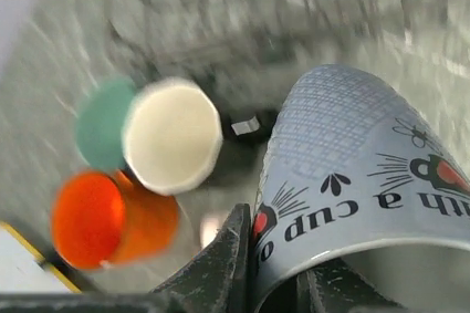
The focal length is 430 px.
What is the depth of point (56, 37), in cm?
52.9
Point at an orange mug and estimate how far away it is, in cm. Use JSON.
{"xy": [108, 220], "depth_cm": 44.3}
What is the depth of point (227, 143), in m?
0.322
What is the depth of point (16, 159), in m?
0.535
